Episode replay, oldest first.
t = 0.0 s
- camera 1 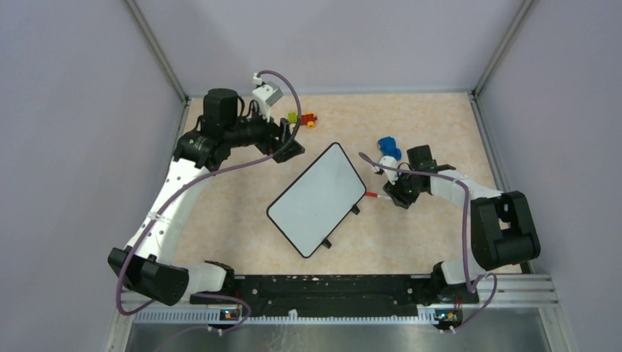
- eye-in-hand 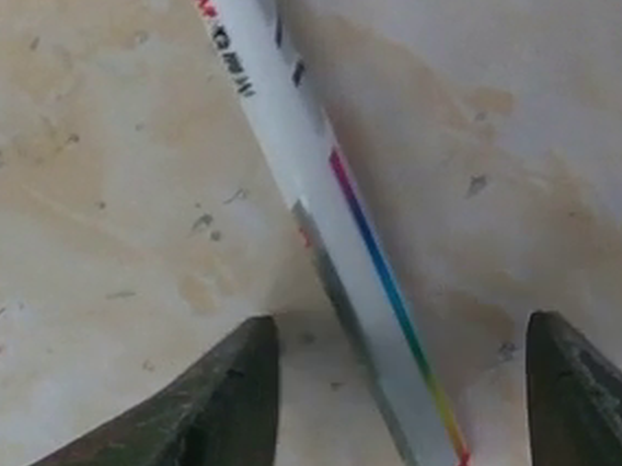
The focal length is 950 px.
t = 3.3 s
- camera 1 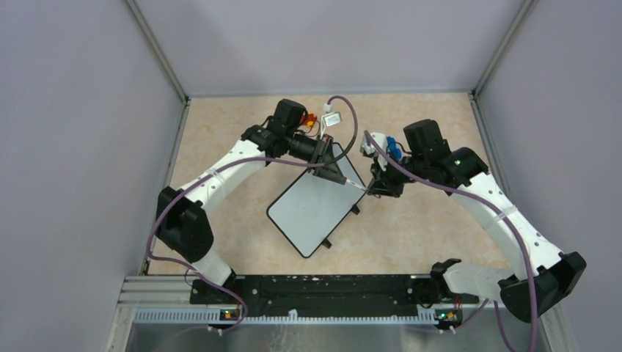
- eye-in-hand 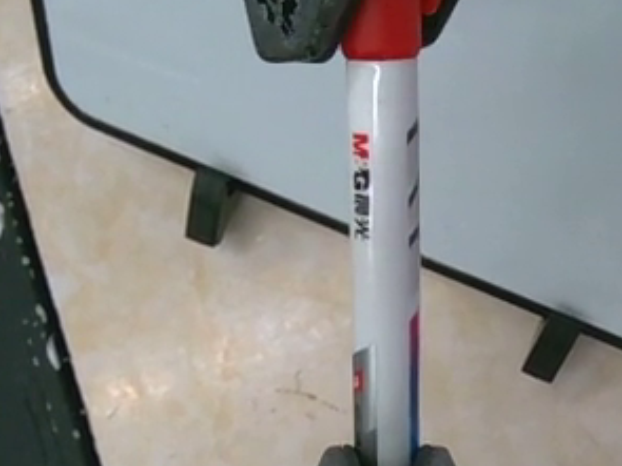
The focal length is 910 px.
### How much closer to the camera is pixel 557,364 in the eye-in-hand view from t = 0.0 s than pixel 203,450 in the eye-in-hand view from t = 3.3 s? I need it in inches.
10.4 inches

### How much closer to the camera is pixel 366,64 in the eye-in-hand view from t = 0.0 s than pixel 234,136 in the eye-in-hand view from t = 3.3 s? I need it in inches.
8.6 inches

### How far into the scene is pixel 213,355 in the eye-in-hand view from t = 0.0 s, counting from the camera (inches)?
about 4.9 inches

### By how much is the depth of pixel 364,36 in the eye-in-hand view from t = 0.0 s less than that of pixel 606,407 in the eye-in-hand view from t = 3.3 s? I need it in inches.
8.5 inches

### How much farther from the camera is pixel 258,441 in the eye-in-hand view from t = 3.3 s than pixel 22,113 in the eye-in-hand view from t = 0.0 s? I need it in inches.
9.4 inches

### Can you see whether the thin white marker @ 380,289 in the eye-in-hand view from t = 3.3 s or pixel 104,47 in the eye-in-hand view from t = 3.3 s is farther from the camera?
pixel 104,47 in the eye-in-hand view from t = 3.3 s

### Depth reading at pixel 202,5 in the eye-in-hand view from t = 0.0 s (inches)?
about 4.9 inches

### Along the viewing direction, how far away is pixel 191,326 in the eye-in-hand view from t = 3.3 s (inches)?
about 15.4 inches

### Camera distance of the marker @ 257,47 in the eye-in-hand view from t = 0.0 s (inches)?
about 5.0 inches

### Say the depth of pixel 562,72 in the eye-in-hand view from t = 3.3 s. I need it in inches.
about 10.5 inches

